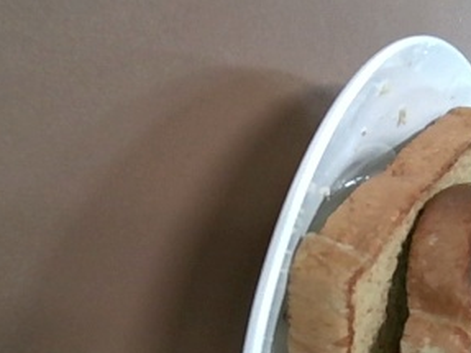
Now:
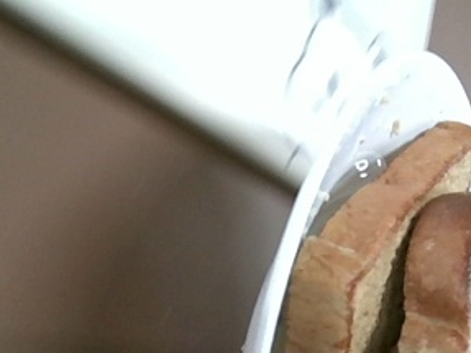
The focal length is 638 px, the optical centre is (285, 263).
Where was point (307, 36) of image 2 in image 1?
out of view
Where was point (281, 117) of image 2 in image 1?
out of view
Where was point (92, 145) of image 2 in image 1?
out of view
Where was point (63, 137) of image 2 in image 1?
out of view
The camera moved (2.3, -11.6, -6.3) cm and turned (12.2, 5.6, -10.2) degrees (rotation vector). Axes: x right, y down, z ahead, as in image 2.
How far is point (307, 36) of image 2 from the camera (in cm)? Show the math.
Match in image 1: out of view, so can't triangulate
Estimated depth: about 28.3 cm
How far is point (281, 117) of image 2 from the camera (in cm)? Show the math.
Match in image 1: out of view, so can't triangulate
Estimated depth: about 27.0 cm
